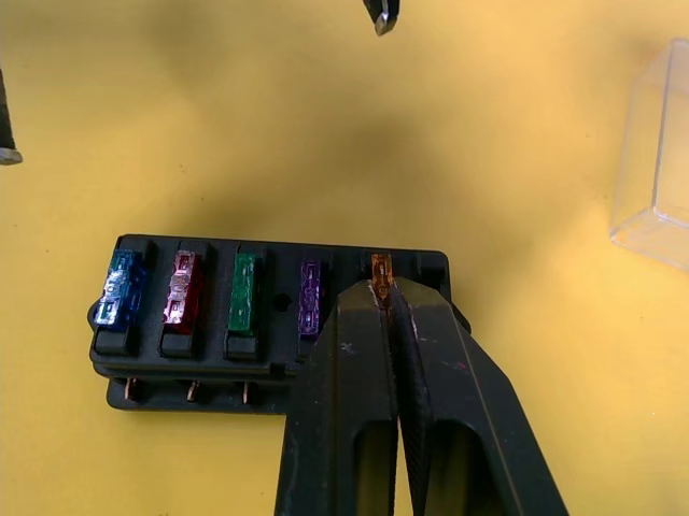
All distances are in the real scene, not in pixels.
Distance from the point at (554,169) to the point at (340,358)? Roughly is fine.
Answer:
My estimate is 14 cm.
Depth to the point at (340,358), please. Roughly is fine.
Answer:
Roughly 7 cm from the viewpoint.
Camera distance of the point at (76,366)? Roughly is fine.
Answer:
About 12 cm.
Between the point at (34,284) and the point at (349,159), what's closest to the camera?
Answer:
The point at (34,284) is nearer.
Tell me by how much the point at (554,169) is farther from the camera than the point at (407,303). Roughly is fine.
Answer:
Roughly 9 cm.
Distance, the point at (349,159) to the point at (34,284)? Roughly is fine.
Answer:
I'd say 11 cm.
